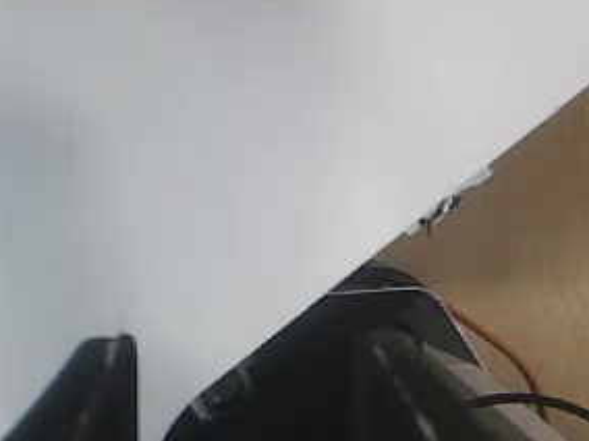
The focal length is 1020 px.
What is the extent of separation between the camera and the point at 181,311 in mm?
374

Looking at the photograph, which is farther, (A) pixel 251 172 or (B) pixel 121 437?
(A) pixel 251 172

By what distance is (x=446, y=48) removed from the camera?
41.3 centimetres

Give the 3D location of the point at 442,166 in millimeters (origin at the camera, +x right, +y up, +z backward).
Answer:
(59, 22, -412)

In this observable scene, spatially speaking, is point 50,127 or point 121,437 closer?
point 121,437

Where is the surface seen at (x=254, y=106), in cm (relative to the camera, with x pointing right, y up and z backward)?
(-1.5, 4.3, -38.3)

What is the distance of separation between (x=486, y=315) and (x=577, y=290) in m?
0.137

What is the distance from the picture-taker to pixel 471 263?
127.1cm

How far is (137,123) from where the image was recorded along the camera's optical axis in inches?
14.44

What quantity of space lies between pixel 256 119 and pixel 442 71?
0.082 meters

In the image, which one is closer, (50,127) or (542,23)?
(50,127)

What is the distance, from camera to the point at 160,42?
369mm

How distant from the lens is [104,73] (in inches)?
14.25

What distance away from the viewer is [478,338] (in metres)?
1.274

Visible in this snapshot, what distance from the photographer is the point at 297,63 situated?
0.389 meters

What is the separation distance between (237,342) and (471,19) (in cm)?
16.2

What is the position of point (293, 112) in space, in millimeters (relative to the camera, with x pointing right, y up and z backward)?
(0, 41, -389)

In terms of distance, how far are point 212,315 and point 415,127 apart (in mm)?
111

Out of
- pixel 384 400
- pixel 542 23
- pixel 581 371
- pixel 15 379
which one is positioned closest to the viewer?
pixel 384 400

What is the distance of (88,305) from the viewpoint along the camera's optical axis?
14.23 inches

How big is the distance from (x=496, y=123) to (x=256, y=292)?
0.405 feet

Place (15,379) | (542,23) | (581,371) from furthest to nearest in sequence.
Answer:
1. (581,371)
2. (542,23)
3. (15,379)

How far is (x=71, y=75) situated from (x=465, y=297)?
965mm
